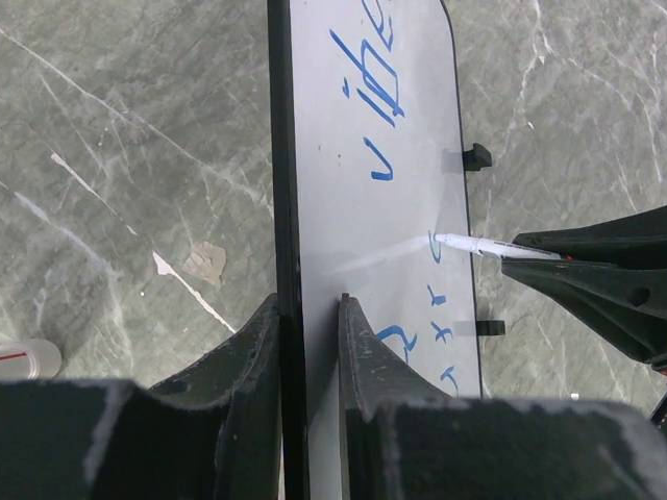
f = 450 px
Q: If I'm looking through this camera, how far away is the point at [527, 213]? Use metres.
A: 0.430 m
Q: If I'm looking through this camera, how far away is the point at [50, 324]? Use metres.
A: 0.340 m
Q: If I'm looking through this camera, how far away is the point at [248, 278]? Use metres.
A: 0.372 m
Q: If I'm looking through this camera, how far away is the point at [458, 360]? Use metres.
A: 0.299 m
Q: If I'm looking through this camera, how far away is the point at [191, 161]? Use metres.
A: 0.375 m
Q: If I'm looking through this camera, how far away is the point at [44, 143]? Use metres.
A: 0.355 m
